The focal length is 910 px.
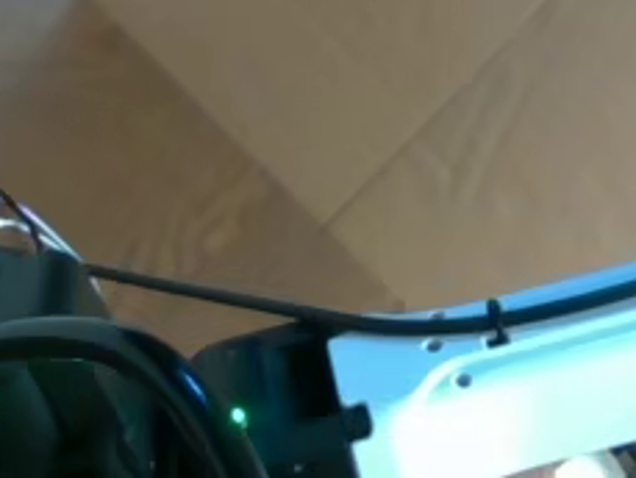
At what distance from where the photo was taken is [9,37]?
864 millimetres

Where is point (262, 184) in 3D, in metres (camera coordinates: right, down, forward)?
(-0.066, -0.064, 1.069)

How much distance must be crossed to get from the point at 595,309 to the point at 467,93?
752 mm

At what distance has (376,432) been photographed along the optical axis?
0.294 meters

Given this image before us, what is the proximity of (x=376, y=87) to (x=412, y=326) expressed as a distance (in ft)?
2.525

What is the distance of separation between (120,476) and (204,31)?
85.2 cm

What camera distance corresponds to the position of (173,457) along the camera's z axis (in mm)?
303

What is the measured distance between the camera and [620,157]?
1.019 meters

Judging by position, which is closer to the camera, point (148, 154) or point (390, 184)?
point (148, 154)

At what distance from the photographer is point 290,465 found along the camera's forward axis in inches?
11.40

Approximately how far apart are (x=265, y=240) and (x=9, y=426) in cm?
69.0

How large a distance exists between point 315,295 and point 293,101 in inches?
10.31

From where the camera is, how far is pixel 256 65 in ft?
3.536

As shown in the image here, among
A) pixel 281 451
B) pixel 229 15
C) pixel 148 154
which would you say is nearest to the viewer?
pixel 281 451

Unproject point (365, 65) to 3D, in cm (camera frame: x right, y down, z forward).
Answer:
(5.4, -20.2, 105.0)

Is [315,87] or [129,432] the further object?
[315,87]

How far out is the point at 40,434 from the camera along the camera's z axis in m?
0.283

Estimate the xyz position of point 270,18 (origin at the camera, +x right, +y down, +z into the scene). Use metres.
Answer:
(-0.056, -0.260, 1.058)

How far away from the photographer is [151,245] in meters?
0.773

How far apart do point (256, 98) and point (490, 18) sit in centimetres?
28.9

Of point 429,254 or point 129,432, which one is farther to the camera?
point 429,254

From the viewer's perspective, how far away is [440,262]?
1097mm

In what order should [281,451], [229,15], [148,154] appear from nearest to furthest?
[281,451], [148,154], [229,15]
